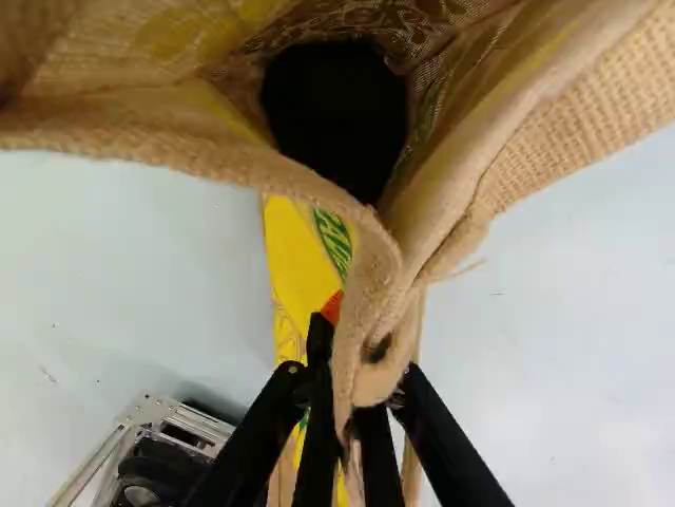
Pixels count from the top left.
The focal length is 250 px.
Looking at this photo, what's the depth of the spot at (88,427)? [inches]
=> 20.6
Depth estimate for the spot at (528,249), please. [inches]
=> 14.7
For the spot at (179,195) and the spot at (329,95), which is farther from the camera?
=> spot at (179,195)
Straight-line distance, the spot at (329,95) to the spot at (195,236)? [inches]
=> 11.9
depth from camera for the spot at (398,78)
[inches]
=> 6.7
